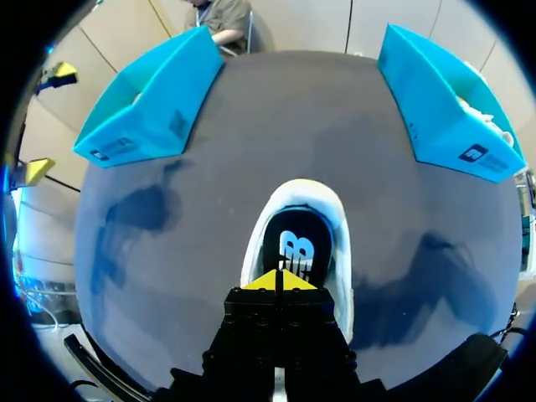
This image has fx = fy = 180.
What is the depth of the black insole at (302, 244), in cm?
14.3
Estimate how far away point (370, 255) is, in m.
0.204
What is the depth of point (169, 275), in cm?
22.8
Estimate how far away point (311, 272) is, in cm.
14.0
